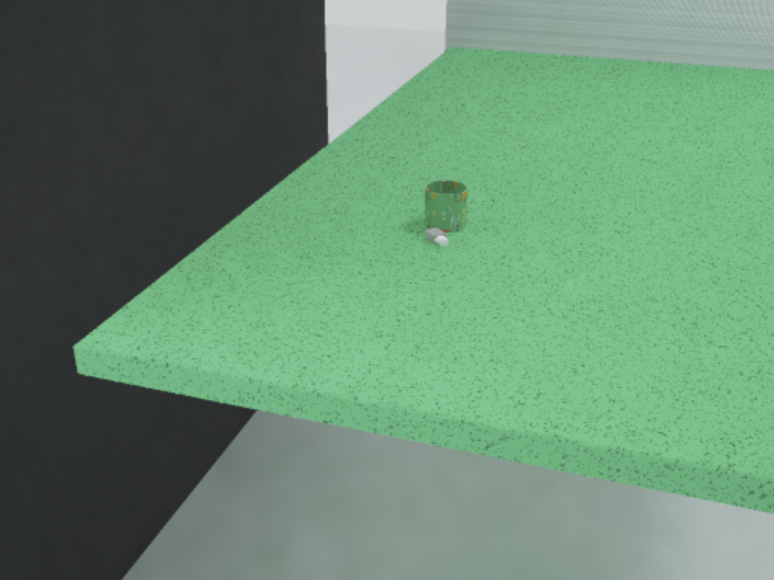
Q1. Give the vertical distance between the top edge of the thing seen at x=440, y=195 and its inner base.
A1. around 4.1cm

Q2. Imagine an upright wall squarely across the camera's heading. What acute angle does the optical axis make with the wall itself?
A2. around 63 degrees

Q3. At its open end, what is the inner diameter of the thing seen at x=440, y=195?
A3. around 4.3cm

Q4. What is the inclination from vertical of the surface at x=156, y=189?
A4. around 0 degrees

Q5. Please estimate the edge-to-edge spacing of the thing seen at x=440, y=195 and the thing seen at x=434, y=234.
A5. around 1.0cm

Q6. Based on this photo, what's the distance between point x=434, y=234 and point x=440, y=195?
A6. around 4.5cm

